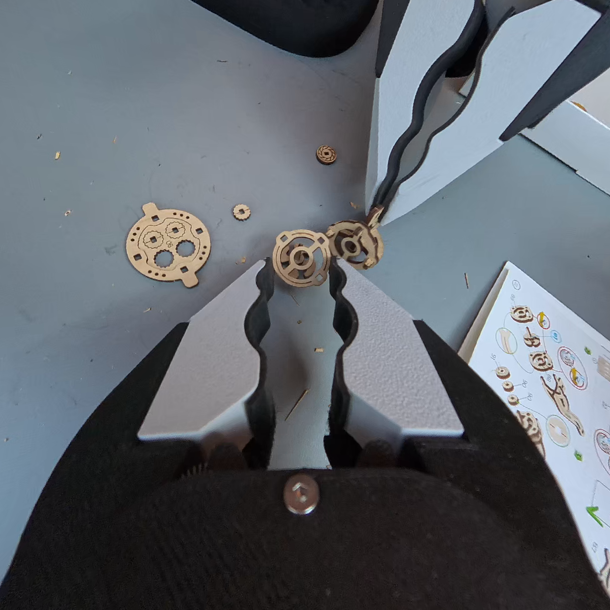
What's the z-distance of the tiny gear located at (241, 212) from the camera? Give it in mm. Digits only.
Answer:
170
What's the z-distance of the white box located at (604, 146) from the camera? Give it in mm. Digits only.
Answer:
198
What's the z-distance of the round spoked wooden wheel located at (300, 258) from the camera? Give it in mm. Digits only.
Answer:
154
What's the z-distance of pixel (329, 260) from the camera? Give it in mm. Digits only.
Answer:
146
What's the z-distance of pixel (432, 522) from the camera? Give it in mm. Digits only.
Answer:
49
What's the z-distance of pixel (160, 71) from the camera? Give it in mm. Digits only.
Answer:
178
